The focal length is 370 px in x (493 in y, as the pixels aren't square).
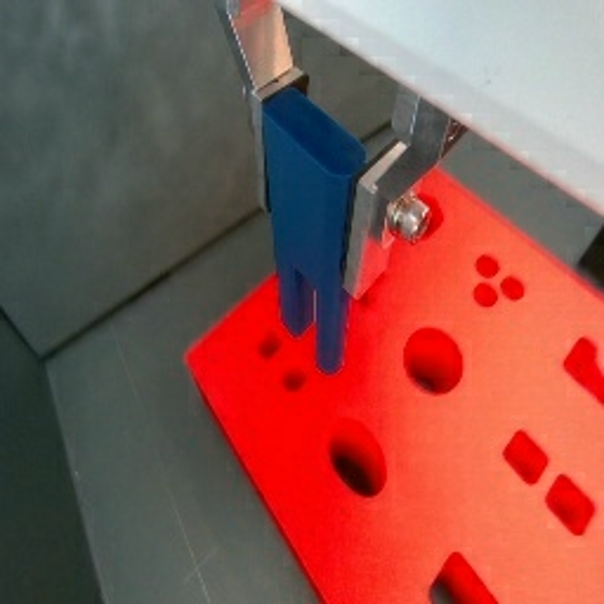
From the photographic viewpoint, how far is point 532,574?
0.581 feet

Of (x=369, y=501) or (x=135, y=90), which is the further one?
(x=135, y=90)

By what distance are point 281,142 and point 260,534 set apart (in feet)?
0.623

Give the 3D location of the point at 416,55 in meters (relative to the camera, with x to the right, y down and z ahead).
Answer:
(0.024, -0.036, 0.071)

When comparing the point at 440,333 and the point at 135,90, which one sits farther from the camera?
the point at 135,90

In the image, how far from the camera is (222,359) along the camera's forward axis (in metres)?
0.238

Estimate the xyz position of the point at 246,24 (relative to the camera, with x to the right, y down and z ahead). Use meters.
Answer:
(-0.015, -0.066, 0.115)

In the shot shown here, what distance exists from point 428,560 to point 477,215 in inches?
7.57

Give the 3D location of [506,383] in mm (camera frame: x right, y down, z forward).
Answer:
(127, 36, 221)

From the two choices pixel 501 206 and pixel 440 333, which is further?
pixel 501 206

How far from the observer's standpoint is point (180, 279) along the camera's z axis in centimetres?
33.2

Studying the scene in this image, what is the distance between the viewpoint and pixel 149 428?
272 millimetres

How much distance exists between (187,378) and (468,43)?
263mm

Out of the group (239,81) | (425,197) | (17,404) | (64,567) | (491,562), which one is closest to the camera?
(491,562)

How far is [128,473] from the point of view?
258mm

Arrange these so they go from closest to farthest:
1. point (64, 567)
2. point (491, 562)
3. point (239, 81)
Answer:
point (491, 562), point (64, 567), point (239, 81)

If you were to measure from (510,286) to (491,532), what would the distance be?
0.424 ft

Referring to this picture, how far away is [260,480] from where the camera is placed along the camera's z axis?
20.3 centimetres

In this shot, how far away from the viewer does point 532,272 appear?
0.256 metres

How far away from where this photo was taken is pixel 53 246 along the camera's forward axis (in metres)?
0.295

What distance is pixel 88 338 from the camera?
31.0 cm

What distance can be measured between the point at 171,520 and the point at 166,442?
4.1 centimetres

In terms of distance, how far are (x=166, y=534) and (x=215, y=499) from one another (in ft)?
0.115
